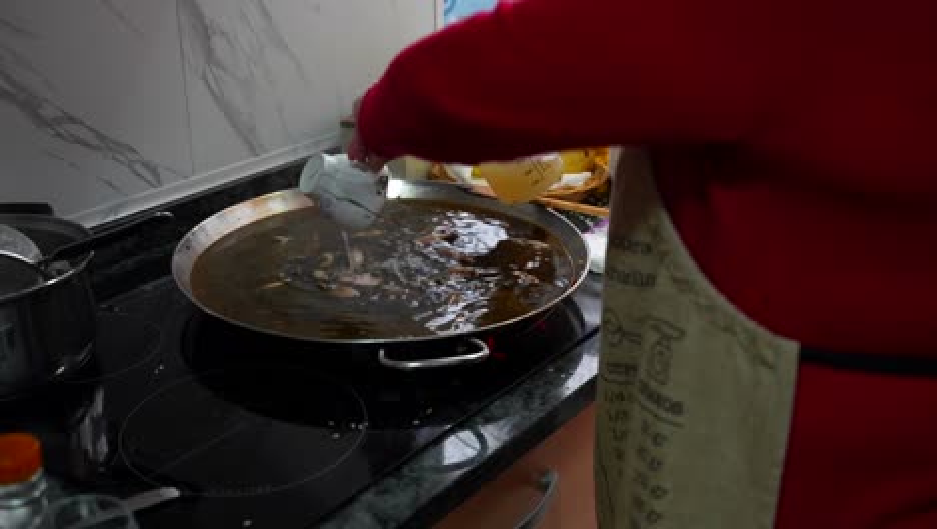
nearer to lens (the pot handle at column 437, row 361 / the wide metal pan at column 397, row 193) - the pot handle
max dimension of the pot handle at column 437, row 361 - 0.10 metres
